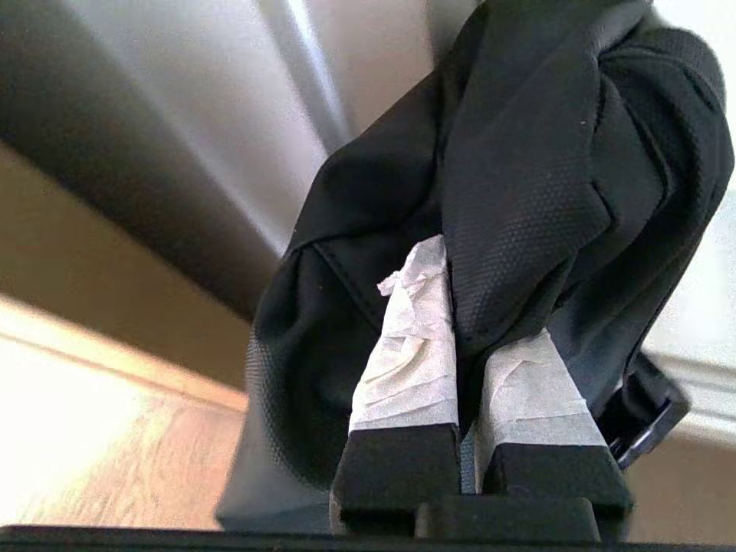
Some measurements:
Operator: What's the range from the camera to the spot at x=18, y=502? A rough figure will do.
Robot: Measured from the camera, the spot at x=18, y=502 is 905 mm away.
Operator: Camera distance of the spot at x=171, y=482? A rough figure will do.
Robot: The distance from the camera to the spot at x=171, y=482 is 866 mm.
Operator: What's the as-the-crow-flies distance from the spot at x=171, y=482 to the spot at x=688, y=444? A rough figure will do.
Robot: The distance of the spot at x=171, y=482 from the spot at x=688, y=444 is about 846 mm.
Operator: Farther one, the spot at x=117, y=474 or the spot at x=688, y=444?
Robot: Checking the spot at x=117, y=474 against the spot at x=688, y=444, the farther from the camera turns out to be the spot at x=117, y=474.
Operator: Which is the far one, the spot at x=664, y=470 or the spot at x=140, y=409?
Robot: Measured from the camera, the farther of the spot at x=664, y=470 and the spot at x=140, y=409 is the spot at x=140, y=409.
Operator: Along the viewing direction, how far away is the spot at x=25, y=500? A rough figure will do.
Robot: Relative to the camera, the spot at x=25, y=500 sits at a depth of 905 mm.
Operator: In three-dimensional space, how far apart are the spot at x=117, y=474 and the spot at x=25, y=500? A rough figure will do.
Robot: The Euclidean distance from the spot at x=117, y=474 to the spot at x=25, y=500 measures 167 mm.
